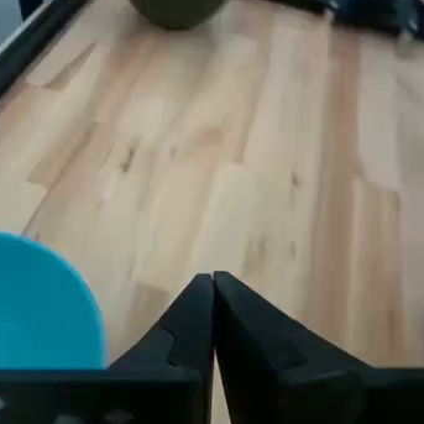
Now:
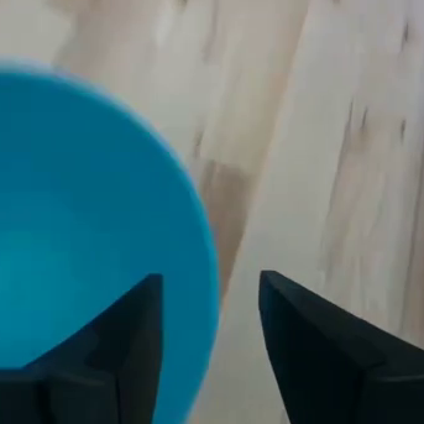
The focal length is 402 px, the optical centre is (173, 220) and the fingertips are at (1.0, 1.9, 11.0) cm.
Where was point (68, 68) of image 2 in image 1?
[36, 228]
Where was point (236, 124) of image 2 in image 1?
[160, 256]
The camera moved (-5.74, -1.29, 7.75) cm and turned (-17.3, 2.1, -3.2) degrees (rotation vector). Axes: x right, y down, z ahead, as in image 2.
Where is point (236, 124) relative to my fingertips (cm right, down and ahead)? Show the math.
In image 1: (160, 256)
Lens distortion: small
With the camera's turn undone = (160, 256) rotated by (17.3, -2.1, 3.2) degrees = (146, 132)
Parallax in x = 146 − 236 = -90 px
Pixels from centre = 146 − 173 = -27 px
Depth = (focal length × move right − pixels from centre × move ahead) / parallax = (402 × (-5.74) − (-27) × 7.75) / (-90) = (-2307.48 − (-209.25)) / (-90) = -2098.23 / (-90) = 23.3 cm
Right of the camera = (x − centre x) × depth / focal length = (236 − 173) × 23.3 / 402 = 3.7 cm
Down from the camera = (y − centre y) × depth / focal length = (124 − 220) × 23.3 / 402 = -5.6 cm
Offset = (right, down, depth) − fingertips = (3.7, -5.6, 23.3) − (1.0, 1.9, 11.0) = (2.7, -7.5, 12.3) cm
Would closing now pinch that exact spot? no
